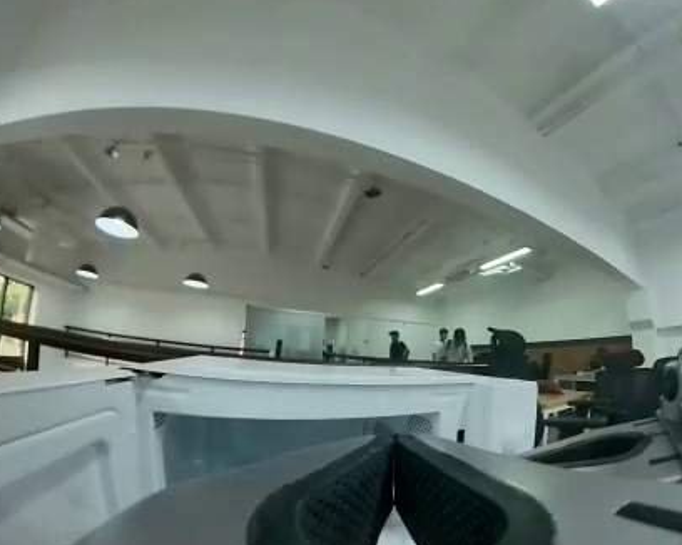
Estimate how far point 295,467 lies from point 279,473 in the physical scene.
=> 6 mm
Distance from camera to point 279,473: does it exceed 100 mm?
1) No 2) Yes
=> 1
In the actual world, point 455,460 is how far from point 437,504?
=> 18 mm
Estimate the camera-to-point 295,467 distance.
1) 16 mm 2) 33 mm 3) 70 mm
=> 3
